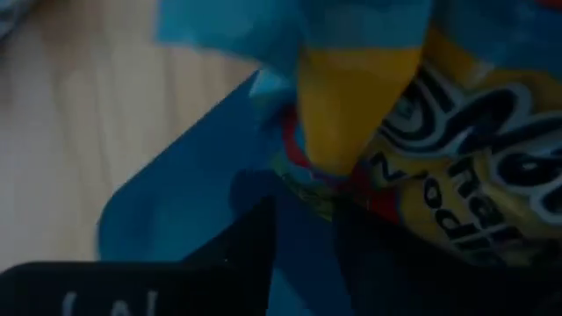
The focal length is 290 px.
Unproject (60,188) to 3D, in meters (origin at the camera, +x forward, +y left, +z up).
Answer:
(0.146, 0.116, -0.014)

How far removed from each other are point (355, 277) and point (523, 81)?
0.06 m

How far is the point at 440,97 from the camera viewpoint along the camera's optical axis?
62mm

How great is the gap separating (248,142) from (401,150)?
6.8 cm

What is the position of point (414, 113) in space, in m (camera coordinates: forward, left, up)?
(0.068, -0.032, 0.011)

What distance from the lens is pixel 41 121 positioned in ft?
0.47

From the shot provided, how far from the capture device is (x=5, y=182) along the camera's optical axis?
14.9 centimetres

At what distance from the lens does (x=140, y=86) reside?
0.14 meters

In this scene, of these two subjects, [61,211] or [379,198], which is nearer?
[379,198]

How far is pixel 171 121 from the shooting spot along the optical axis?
137mm

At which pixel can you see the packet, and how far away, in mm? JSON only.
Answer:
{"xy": [439, 114], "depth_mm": 64}

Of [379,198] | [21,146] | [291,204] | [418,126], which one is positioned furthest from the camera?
[21,146]

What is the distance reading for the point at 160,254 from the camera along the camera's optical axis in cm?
14.0

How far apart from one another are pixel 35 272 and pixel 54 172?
0.469 feet

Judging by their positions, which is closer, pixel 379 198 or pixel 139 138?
pixel 379 198

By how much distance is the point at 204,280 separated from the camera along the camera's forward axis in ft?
0.11

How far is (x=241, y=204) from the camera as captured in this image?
131 millimetres

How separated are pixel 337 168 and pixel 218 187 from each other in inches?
2.77
